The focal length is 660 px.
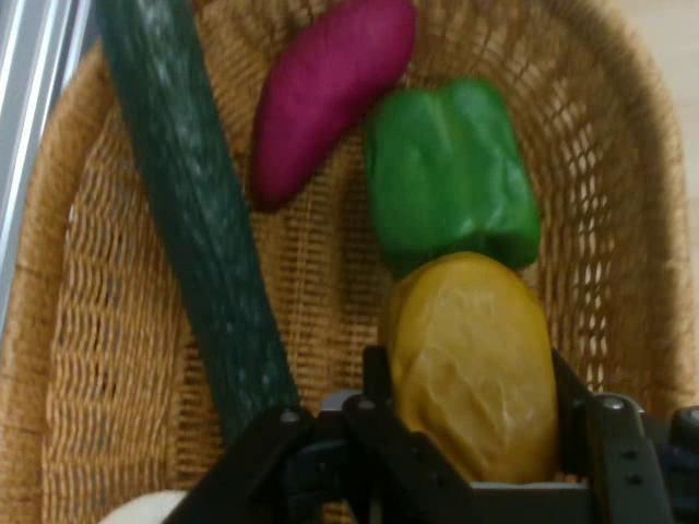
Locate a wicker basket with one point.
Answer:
(131,350)

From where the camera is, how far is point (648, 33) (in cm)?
33.2

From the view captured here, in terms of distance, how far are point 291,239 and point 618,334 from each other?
0.157 m

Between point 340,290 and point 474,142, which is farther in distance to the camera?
point 340,290

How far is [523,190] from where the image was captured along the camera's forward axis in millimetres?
247

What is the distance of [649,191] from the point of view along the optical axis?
0.246m

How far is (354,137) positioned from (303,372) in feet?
0.394

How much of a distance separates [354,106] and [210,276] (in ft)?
0.351

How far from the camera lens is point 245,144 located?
12.93 inches

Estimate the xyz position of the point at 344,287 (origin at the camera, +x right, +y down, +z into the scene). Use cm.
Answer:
(-0.3, 1.3, 32.2)

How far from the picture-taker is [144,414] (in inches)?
12.31

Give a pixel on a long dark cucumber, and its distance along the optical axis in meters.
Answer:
(191, 217), 0.244 meters

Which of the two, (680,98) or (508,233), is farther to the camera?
(680,98)

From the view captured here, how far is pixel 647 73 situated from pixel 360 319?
0.524 feet

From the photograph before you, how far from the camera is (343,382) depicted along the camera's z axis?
0.312 metres

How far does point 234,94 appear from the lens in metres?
0.320

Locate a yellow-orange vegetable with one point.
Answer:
[472,361]

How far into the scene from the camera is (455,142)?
0.252 meters

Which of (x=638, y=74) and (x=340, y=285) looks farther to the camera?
(x=340, y=285)

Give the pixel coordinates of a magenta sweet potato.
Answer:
(328, 94)

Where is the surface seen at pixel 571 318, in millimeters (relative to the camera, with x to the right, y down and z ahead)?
(95, 25, 285)

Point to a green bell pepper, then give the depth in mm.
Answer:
(448, 176), 248 mm
